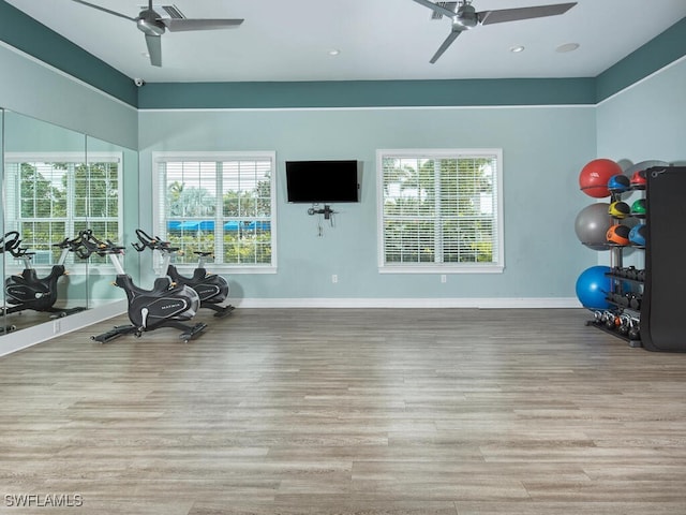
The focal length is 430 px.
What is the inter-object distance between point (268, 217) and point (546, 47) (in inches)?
173

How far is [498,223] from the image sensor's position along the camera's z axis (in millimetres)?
6617

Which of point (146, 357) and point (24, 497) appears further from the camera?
point (146, 357)

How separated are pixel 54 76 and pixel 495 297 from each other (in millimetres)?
6476

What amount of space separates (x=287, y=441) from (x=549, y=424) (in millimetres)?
1547

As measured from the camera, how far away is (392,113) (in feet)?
21.8

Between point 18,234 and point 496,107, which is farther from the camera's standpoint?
point 496,107

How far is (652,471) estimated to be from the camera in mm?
2059

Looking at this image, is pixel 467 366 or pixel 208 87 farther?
pixel 208 87

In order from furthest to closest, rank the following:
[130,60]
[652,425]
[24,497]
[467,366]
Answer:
[130,60]
[467,366]
[652,425]
[24,497]

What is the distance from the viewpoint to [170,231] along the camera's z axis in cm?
683

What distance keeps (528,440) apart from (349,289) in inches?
176

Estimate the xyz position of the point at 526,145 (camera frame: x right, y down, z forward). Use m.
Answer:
(2.79, -1.70, 6.60)

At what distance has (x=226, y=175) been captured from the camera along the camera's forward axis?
678cm

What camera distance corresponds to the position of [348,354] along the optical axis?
165 inches

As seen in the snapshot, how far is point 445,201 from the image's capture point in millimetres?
6715

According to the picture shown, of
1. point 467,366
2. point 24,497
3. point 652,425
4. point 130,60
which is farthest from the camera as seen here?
point 130,60

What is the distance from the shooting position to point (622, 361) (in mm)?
3865

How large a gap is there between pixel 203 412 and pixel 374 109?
5.22m

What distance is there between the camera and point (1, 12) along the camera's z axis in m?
4.29

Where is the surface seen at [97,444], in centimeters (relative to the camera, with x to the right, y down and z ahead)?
(-134, 102, 238)

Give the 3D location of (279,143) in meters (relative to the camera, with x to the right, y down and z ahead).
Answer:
(-0.98, -1.76, 6.70)

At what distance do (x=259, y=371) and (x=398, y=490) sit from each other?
198 cm
